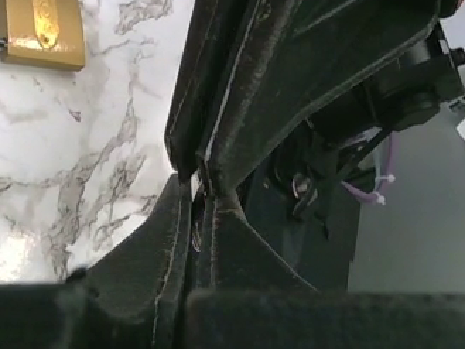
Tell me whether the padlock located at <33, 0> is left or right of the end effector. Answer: To bring the tool in line with the padlock located at <33, 0>, nudge it left.
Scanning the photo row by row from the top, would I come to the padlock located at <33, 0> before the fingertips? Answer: Yes.
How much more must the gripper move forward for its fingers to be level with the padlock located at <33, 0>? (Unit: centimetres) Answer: The gripper's remaining advance to be level with the padlock located at <33, 0> is 18.7 cm.
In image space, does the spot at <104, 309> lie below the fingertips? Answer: Yes.
